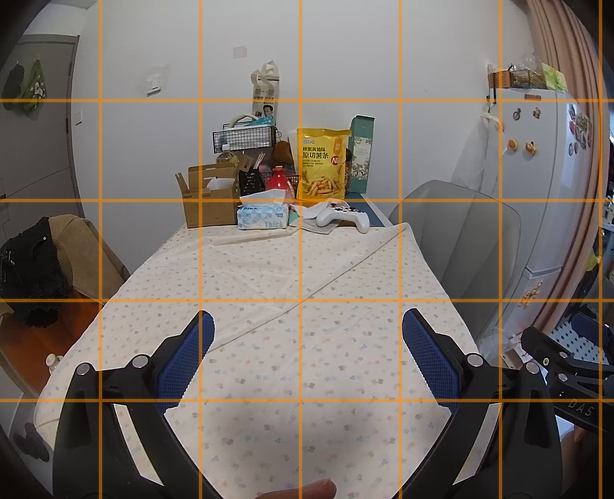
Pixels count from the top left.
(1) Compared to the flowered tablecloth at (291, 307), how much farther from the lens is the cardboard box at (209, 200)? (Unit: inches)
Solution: 10
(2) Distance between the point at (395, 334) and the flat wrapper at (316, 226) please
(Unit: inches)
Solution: 16
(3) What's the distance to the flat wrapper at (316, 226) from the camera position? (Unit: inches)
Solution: 26
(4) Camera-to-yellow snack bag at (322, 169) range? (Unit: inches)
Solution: 33
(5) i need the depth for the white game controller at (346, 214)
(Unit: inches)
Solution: 26
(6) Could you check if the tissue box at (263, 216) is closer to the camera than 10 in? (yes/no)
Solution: no
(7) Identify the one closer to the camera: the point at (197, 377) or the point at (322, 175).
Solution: point at (197, 377)
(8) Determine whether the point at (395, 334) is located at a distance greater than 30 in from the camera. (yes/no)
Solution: no
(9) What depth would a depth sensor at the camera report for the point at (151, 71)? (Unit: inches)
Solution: 30
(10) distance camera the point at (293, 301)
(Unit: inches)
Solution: 15
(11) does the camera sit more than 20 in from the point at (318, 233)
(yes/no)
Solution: yes
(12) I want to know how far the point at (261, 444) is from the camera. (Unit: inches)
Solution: 7
